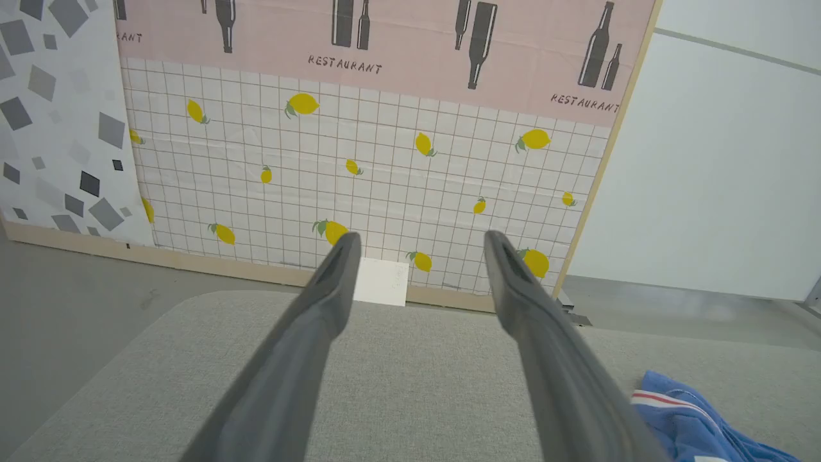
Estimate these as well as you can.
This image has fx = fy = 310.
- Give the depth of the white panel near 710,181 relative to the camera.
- 101.3 centimetres
